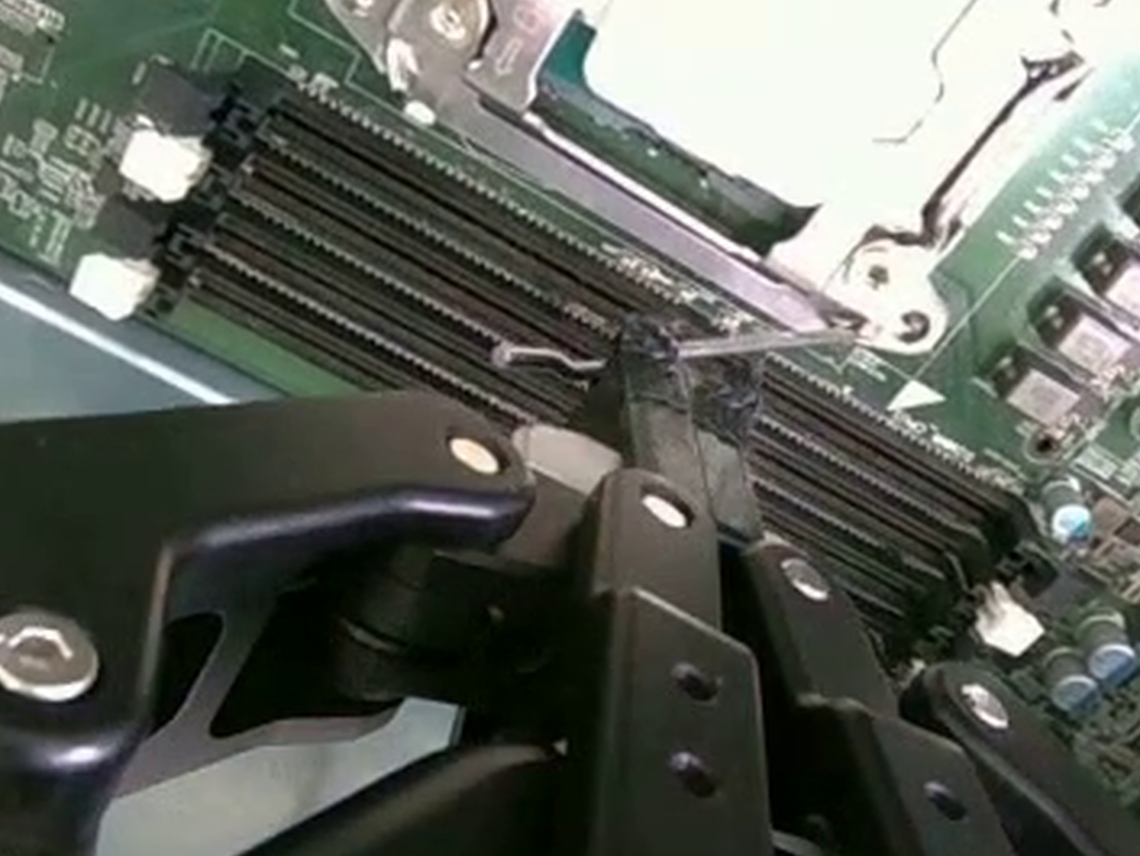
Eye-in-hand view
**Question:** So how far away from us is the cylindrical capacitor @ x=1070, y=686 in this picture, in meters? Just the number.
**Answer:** 0.224

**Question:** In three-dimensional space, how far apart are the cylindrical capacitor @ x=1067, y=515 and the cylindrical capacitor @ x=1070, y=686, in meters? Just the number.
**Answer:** 0.037

